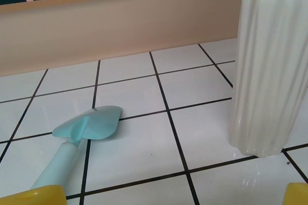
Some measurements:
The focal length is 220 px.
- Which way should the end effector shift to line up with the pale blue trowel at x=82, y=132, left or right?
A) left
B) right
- A
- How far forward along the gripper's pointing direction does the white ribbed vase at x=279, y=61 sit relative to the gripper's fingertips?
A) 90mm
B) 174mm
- A
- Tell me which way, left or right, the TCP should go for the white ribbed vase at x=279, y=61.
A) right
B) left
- A
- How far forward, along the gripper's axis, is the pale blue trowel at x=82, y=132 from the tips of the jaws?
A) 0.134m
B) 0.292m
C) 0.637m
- A
